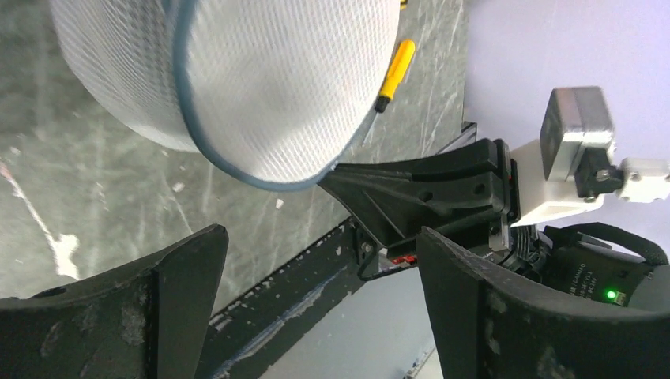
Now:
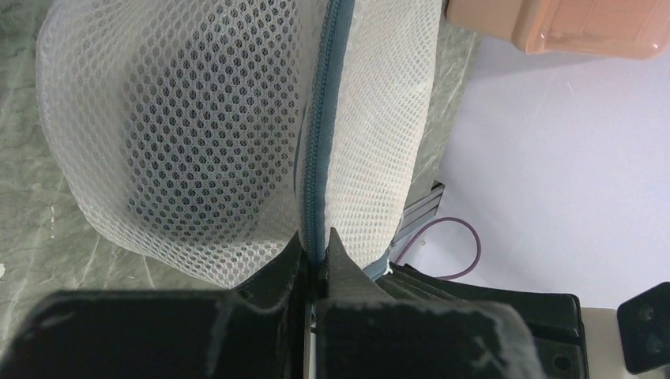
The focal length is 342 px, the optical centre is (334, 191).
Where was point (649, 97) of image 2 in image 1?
out of view
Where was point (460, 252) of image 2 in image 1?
hidden
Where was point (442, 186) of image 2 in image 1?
[474, 125]
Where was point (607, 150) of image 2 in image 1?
[644, 29]
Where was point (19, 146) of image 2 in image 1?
[60, 133]
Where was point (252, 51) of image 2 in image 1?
out of view
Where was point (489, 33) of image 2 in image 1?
out of view
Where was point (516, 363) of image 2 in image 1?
on the gripper
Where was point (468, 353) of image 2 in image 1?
on the gripper
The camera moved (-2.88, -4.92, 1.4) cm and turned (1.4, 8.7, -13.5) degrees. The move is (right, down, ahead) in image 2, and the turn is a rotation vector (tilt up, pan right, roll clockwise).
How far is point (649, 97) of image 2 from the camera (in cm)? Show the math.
Same point in image 1: out of view, so can't triangulate
Depth: about 46.0 cm
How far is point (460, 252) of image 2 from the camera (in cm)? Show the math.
Same point in image 1: hidden, so can't triangulate
Depth: about 71.5 cm
